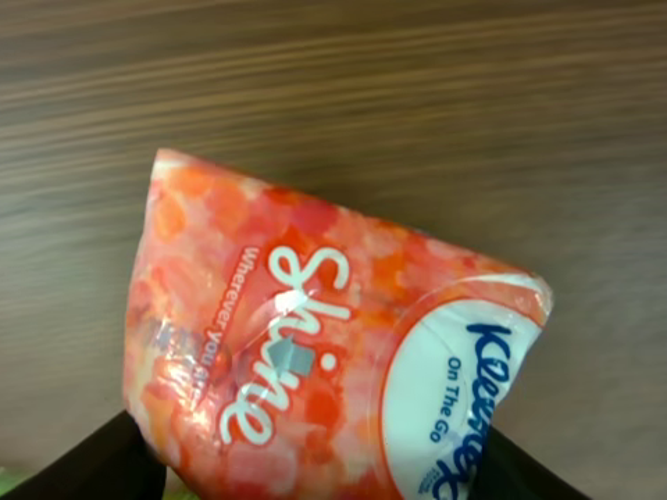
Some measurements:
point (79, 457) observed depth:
6.2cm
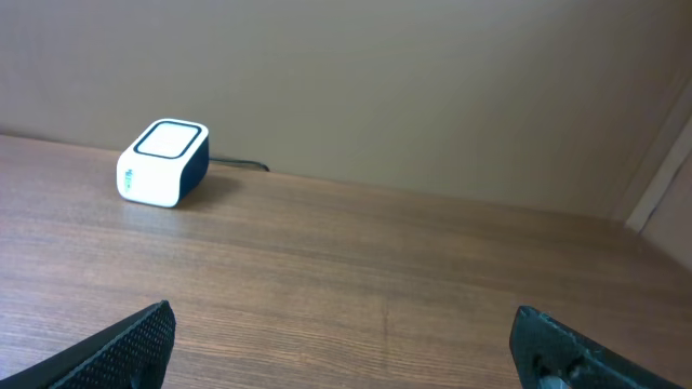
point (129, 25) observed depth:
53.5cm
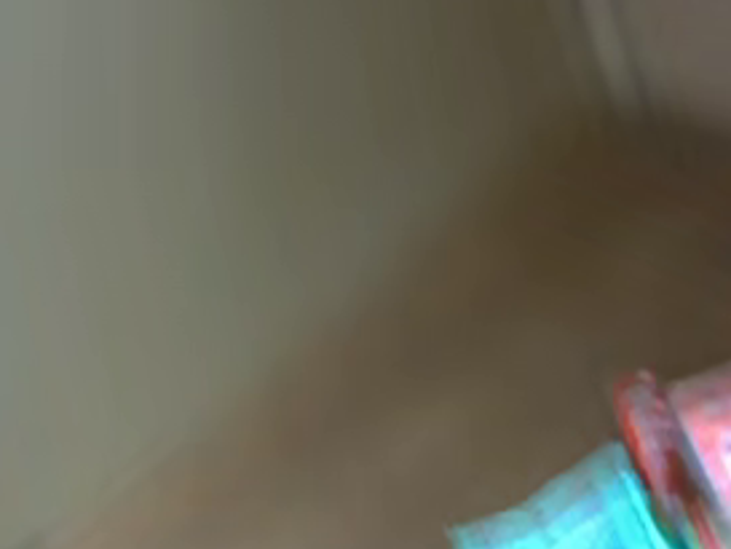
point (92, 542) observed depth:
72.8cm
